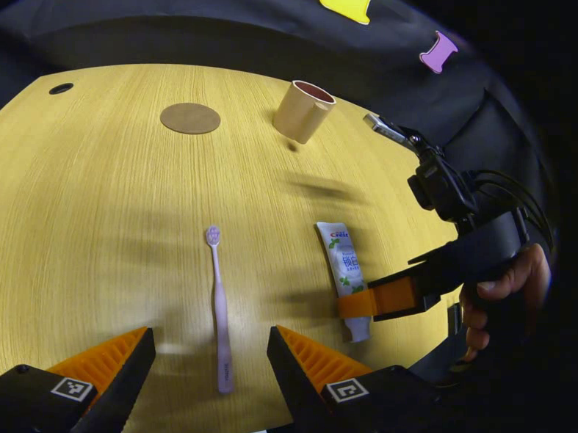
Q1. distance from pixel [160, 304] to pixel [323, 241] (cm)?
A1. 19 cm

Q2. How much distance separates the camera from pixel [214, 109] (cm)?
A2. 33 cm

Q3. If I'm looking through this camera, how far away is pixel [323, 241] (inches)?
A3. 11 in

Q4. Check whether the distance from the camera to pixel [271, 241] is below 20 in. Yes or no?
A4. Yes

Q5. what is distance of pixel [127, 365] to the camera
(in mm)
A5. 70 mm

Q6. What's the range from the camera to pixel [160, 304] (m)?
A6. 0.16 m

